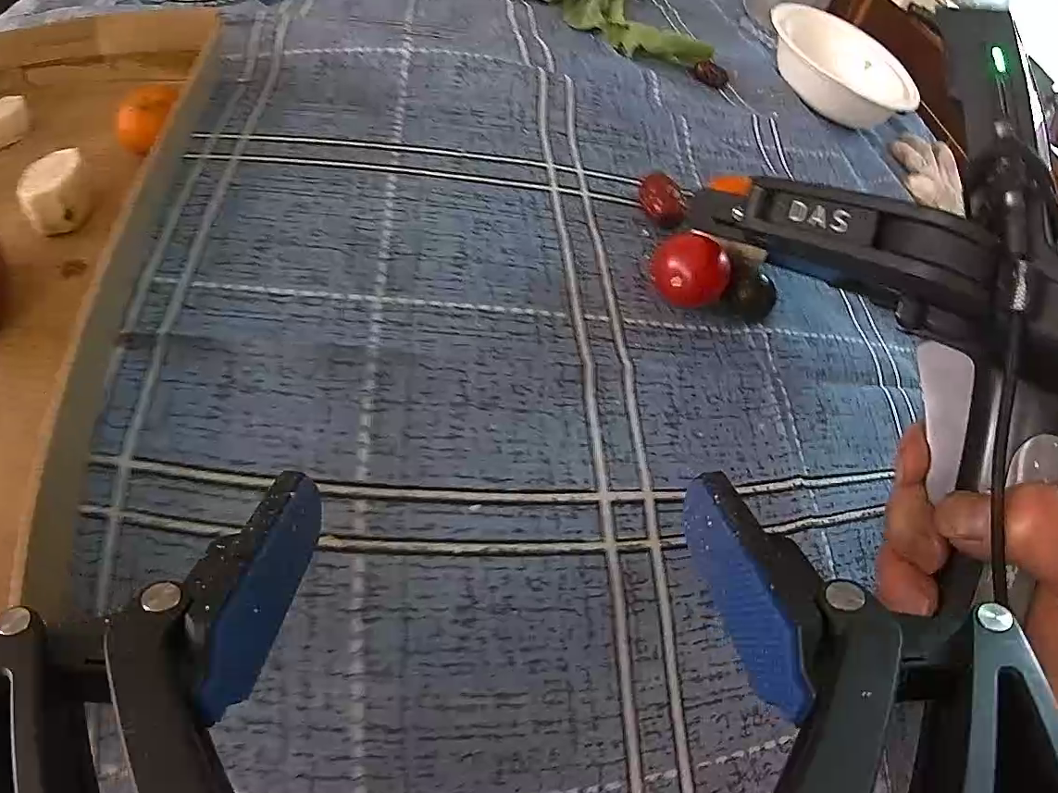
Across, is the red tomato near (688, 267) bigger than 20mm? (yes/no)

Yes

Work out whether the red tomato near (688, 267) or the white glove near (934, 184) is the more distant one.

white glove

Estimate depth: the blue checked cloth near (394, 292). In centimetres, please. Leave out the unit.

19.5

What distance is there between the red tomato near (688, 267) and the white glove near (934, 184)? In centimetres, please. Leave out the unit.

31.6

